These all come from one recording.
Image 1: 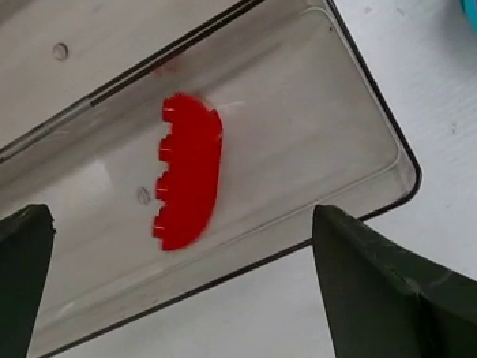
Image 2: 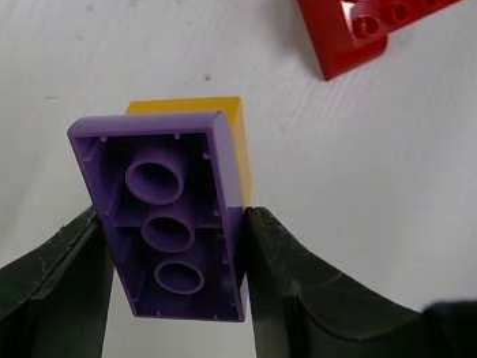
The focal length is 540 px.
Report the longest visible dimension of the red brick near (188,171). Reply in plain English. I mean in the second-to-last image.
The estimate for the length of the red brick near (188,171) is 6.6 centimetres.
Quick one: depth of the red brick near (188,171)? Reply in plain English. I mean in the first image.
The z-distance from the camera to the red brick near (188,171) is 22.0 centimetres.
